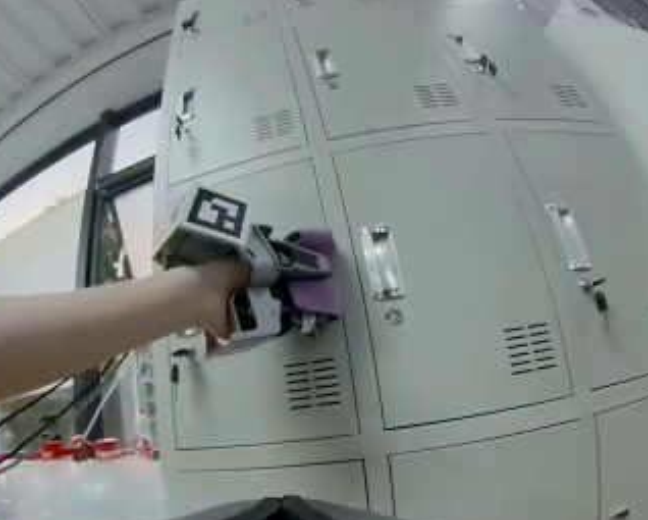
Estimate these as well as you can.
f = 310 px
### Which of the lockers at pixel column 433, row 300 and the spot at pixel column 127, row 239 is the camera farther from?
spot at pixel column 127, row 239

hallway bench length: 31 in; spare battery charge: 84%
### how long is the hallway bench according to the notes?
31 in

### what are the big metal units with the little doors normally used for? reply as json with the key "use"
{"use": "storing belongings or documents securely"}

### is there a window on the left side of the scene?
yes, there is.

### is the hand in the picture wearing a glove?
no, the hand is bare.

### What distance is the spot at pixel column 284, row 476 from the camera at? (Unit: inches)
12.5

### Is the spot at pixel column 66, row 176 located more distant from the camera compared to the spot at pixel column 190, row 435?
Yes

